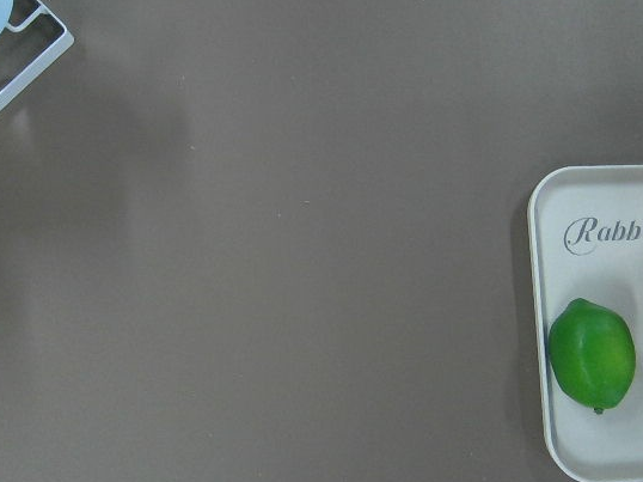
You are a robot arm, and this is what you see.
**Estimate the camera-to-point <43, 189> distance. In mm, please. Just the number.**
383

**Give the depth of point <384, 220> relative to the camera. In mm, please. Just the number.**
400

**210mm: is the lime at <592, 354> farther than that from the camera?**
Yes

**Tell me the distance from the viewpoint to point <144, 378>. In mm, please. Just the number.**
371

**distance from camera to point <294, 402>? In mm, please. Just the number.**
378

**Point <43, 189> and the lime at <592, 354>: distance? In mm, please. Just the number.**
381

